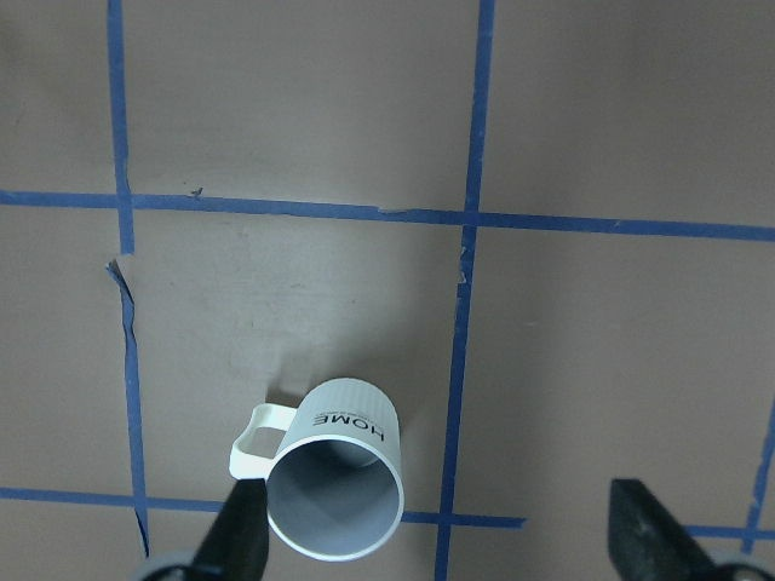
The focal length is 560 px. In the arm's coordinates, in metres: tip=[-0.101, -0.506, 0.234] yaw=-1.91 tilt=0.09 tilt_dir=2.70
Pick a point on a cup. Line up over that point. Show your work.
Cup: at (359, 508)
Spot straight below the gripper: (413, 304)
Gap right in the image ≈ -0.039 m
Gap up in the image ≈ -0.127 m
Image right, in the arm's axes = (cos(yaw), sin(yaw)) = (cos(-1.91), sin(-1.91)) = (-0.333, -0.943)
Image up, in the arm's axes = (-sin(yaw), cos(yaw)) = (0.943, -0.333)
Move = gap right × image right + gap up × image up = -0.039 × (-0.333, -0.943) + (-0.127) × (0.943, -0.333) = (-0.107, 0.079) m
New position = tip + move = (-0.101, -0.506) + (-0.107, 0.079) = (-0.208, -0.427) m
Distance to move = √((-0.107)² + 0.079²) = 0.133 m
Lined up to begin with (within 0.02 m)? 0.133 ≥ 0.02, so no
